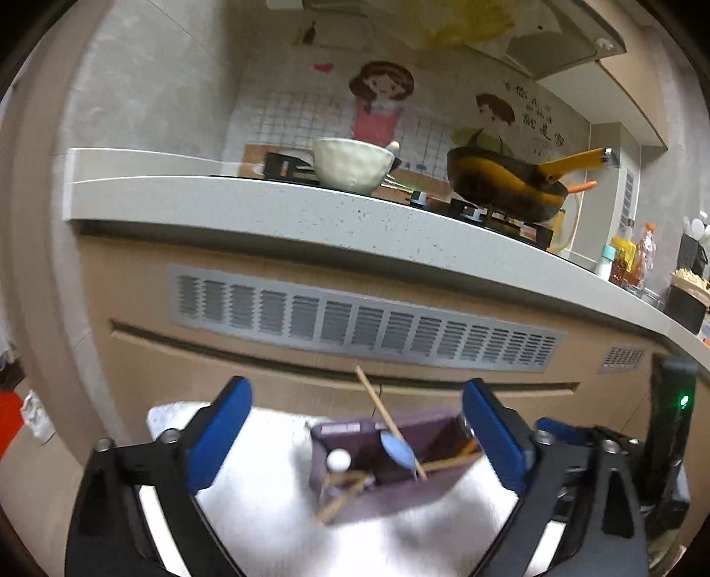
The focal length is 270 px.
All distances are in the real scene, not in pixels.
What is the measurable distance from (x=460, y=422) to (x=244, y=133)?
3.048 ft

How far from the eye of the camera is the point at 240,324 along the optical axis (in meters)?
0.314

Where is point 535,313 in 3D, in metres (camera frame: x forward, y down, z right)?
(0.338, 0.019, 0.264)

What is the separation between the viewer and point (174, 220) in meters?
0.237

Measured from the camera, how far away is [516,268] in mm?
282

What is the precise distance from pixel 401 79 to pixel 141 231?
0.849 meters

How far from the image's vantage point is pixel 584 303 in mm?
310

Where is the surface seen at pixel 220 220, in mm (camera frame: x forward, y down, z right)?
(243, -80, -137)

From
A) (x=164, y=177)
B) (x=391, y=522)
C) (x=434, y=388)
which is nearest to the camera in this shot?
(x=164, y=177)

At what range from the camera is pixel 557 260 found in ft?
0.923

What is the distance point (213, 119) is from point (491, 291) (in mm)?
807

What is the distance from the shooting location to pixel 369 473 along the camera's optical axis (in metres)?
0.292

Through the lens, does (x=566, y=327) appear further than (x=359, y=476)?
Yes

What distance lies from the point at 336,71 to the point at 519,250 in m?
0.801

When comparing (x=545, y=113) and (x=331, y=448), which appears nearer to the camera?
(x=331, y=448)

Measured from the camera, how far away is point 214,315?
308 millimetres

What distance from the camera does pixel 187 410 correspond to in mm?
334

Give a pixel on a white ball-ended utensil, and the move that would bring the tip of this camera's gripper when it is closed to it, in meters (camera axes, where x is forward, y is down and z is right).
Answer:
(339, 460), offset (0.099, 0.120, -0.016)

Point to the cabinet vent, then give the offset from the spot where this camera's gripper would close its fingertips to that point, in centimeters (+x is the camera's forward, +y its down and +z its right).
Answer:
(364,321), offset (19.2, -0.9, 1.0)
